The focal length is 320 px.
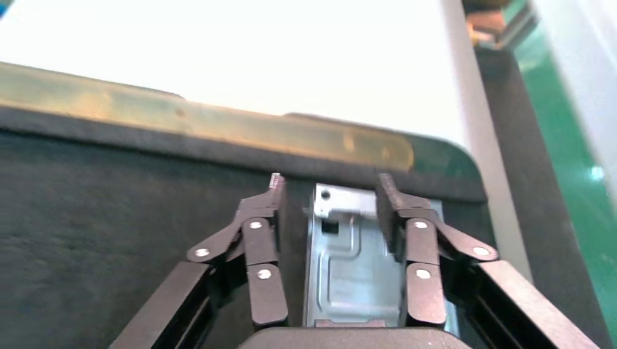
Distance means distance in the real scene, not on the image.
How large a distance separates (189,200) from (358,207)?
14.3cm

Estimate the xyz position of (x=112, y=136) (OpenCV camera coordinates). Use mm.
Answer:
(-162, -34, 258)

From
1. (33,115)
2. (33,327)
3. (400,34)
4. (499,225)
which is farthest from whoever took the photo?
(400,34)

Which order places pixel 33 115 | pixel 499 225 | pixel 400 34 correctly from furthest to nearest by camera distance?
pixel 400 34
pixel 499 225
pixel 33 115

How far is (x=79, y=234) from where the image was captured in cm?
22.4

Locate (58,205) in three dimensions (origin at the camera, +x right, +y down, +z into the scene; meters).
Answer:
(-0.184, 0.020, 0.230)

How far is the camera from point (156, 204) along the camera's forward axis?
24.7 centimetres

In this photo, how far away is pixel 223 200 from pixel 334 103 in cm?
18.7

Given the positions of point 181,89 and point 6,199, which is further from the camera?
point 181,89

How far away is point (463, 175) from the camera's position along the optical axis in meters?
0.337

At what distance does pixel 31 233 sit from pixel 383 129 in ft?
1.015

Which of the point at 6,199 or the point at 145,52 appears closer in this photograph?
the point at 6,199

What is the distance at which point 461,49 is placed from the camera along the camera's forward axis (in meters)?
0.470

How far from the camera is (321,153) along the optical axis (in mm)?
302

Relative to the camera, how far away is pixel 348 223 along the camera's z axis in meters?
0.278

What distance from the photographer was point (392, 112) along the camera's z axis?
0.390 meters

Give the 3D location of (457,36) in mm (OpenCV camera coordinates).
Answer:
(224, -216, 481)

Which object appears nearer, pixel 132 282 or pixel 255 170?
pixel 132 282

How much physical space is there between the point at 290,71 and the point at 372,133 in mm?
137

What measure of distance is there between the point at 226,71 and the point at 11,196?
230 millimetres

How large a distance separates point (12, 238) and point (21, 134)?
3.39 inches

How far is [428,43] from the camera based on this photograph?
46.4 centimetres

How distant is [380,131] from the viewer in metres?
0.333
